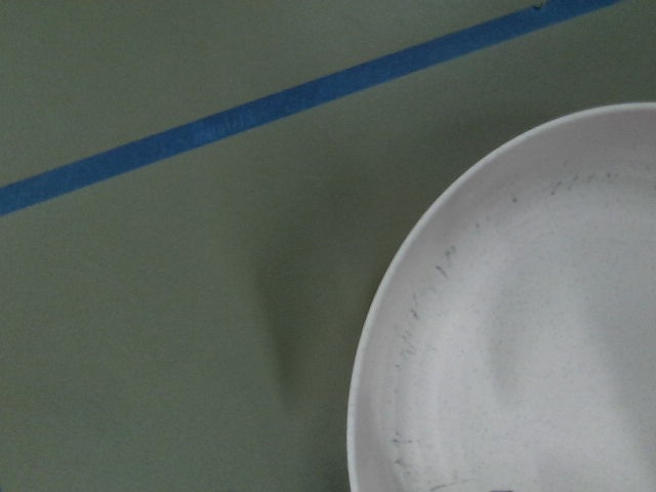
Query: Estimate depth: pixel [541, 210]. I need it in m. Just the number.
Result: 0.183
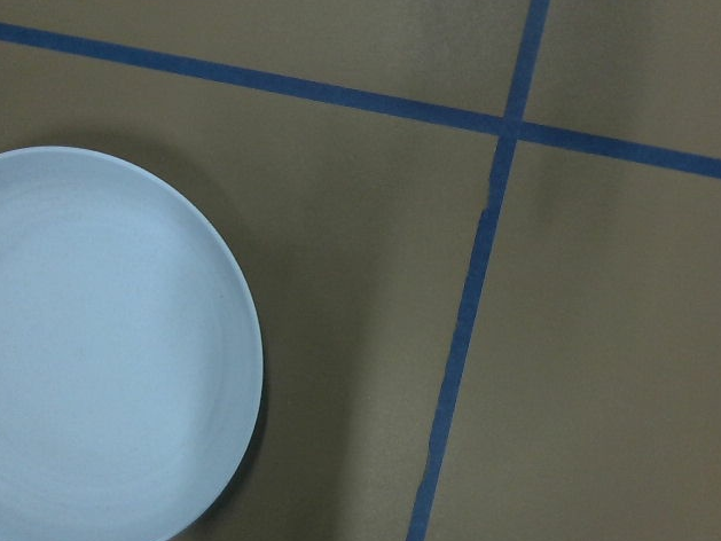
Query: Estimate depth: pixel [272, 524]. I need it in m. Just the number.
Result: 0.309
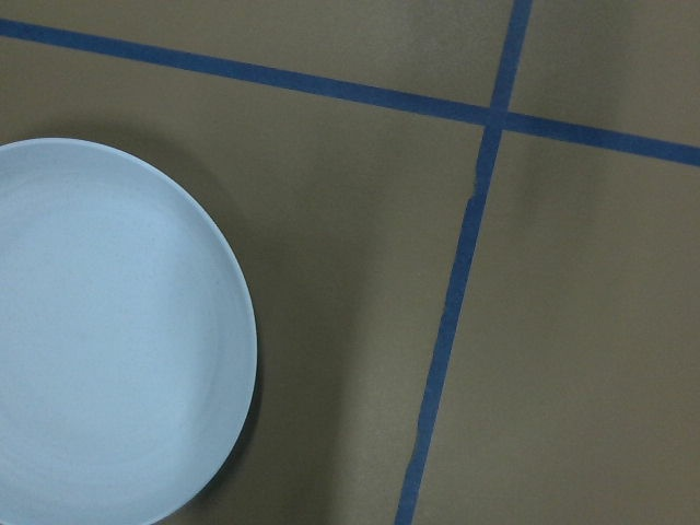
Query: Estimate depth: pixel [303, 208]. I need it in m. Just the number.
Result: 0.292
